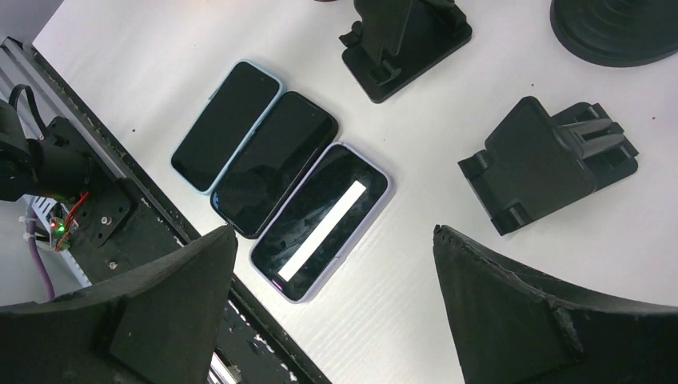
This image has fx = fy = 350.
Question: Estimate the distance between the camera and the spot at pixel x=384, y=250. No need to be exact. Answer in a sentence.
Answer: Looking through the camera, the spot at pixel x=384, y=250 is about 31 cm away.

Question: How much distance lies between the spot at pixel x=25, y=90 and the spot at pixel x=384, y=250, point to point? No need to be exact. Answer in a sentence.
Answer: From the spot at pixel x=25, y=90 to the spot at pixel x=384, y=250 it is 56 cm.

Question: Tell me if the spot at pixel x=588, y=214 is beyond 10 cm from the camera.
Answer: Yes

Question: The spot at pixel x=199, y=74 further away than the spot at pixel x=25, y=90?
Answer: No

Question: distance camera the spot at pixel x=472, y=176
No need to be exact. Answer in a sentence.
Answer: Looking through the camera, the spot at pixel x=472, y=176 is about 29 cm away.

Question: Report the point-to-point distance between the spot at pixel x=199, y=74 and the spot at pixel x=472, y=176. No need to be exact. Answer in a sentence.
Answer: The real-world distance between the spot at pixel x=199, y=74 and the spot at pixel x=472, y=176 is approximately 33 cm.

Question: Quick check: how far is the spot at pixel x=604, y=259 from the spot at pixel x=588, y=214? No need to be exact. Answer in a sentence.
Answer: Taking depth into account, the spot at pixel x=604, y=259 and the spot at pixel x=588, y=214 are 4 cm apart.

